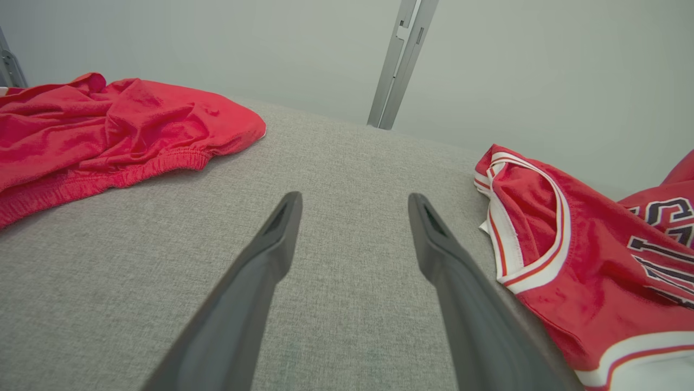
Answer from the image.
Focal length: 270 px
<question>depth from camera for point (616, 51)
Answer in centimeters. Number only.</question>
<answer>60.8</answer>
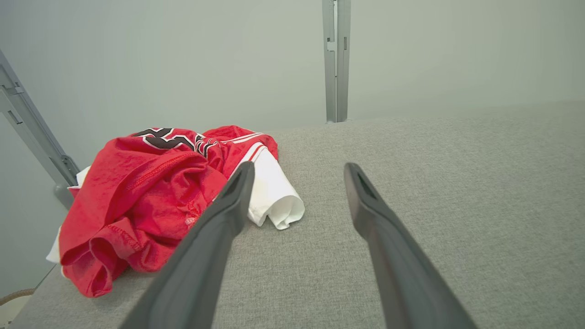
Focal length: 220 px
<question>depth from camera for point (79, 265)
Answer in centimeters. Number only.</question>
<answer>18.4</answer>
